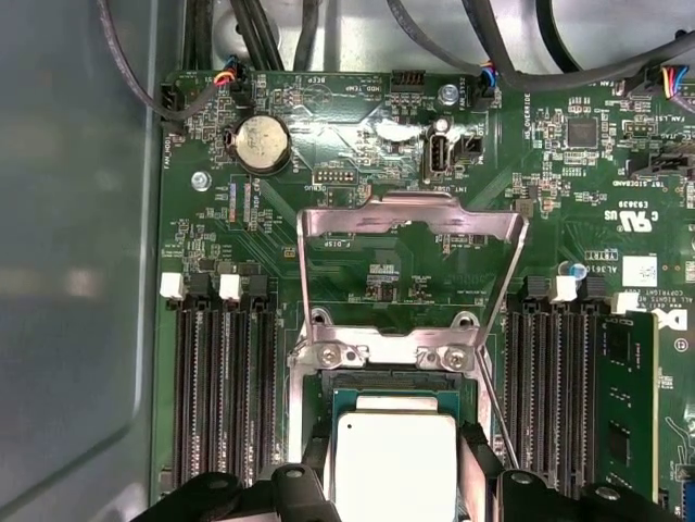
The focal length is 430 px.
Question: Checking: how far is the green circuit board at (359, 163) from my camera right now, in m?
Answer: It's roughly 0.165 m from the lens.

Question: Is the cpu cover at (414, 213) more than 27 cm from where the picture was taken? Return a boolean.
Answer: false

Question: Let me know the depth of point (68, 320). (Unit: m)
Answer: 0.118 m or so.

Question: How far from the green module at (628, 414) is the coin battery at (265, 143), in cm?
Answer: Around 15.6 cm.

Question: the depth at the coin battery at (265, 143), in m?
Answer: About 0.160 m.

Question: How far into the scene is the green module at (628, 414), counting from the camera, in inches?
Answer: Roughly 5.5 in.

